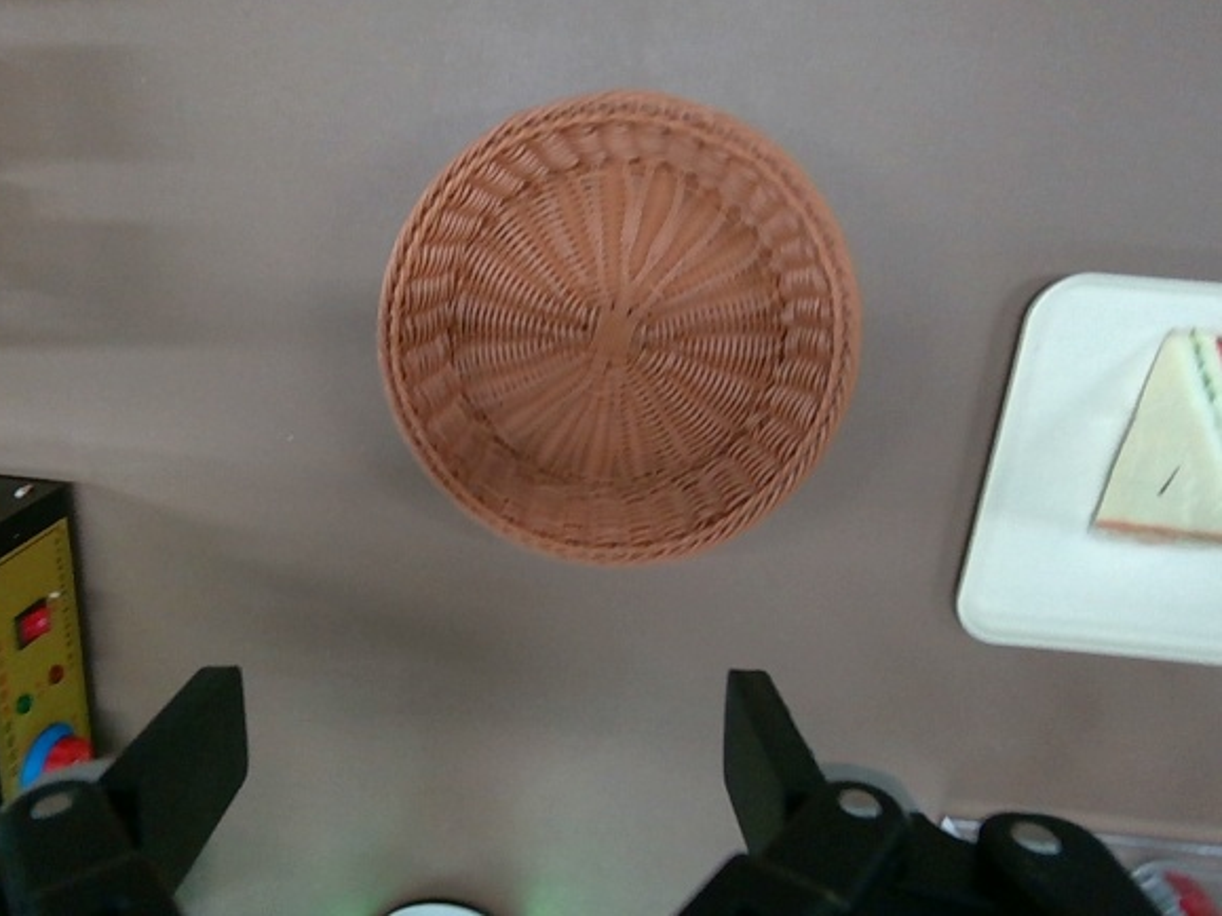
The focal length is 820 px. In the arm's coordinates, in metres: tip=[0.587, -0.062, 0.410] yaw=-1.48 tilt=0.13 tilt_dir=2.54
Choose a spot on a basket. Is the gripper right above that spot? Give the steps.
Basket: pixel (619, 345)
Spot straight below the gripper: (578, 344)
Gap right in the picture ~ 0.028 m
Gap up in the picture ~ -0.001 m
Picture right, in the arm's axes = (cos(yaw), sin(yaw)) = (cos(-1.48), sin(-1.48)) = (0.091, -0.996)
Picture up, in the arm's axes = (-sin(yaw), cos(yaw)) = (0.996, 0.091)
Move = gap right * picture right + gap up * picture up = 0.028 * (0.091, -0.996) + (-0.001) * (0.996, 0.091) = (0.002, -0.028) m
New position = tip + move = (0.587, -0.062) + (0.002, -0.028) = (0.589, -0.090) m
Length of the move = sqrt(0.002**2 + (-0.028)**2) = 0.028 m
Lined up (within 0.02 m)? 0.028 >= 0.02, so no
